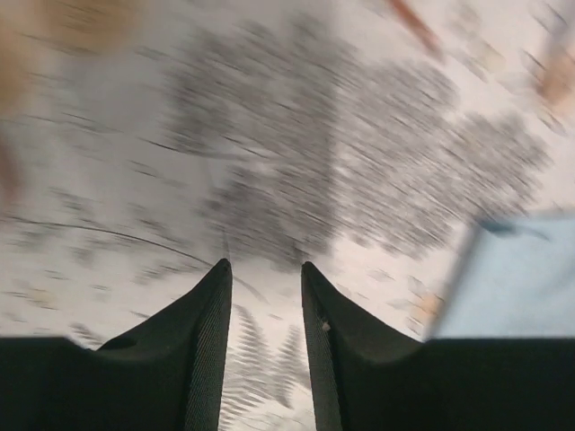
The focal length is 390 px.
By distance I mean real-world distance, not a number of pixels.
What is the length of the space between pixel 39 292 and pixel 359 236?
13.2cm

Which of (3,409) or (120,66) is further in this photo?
(120,66)

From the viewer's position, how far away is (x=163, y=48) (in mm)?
111

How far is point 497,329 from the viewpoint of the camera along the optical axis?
0.179 meters

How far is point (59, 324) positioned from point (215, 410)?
0.318 ft

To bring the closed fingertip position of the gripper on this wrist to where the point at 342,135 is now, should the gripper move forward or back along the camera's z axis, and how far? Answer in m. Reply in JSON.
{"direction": "back", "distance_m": 0.022}

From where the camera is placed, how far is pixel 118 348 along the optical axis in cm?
6.7

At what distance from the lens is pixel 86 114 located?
4.68 inches

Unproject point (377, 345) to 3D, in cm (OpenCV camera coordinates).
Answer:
(1.7, 2.5, 7.4)

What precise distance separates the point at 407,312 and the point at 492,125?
0.084 metres

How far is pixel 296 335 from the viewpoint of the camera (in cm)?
17.4

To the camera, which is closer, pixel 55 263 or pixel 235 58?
pixel 235 58

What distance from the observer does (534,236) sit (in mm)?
153

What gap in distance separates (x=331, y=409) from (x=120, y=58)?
0.109 meters

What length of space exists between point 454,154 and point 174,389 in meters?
0.114

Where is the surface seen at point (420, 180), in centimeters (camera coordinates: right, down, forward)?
(4.6, -1.2, 13.7)

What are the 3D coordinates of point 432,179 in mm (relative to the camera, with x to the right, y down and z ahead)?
(51, -13, 137)

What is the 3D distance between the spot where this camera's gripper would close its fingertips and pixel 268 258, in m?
0.004

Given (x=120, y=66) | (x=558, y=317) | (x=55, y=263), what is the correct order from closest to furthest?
(x=120, y=66) → (x=55, y=263) → (x=558, y=317)

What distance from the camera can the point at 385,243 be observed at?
0.494 feet

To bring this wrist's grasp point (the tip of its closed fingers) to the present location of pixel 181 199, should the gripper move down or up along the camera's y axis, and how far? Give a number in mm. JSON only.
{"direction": "up", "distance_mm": 26}

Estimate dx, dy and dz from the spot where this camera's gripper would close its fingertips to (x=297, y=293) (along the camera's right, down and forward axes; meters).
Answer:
(0.012, 0.012, 0.012)

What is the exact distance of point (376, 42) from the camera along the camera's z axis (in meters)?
0.113

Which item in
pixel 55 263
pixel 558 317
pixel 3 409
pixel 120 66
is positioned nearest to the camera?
pixel 3 409

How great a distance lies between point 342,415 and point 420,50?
0.101 m

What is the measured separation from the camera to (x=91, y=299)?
15.7 centimetres

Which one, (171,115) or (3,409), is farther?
(171,115)
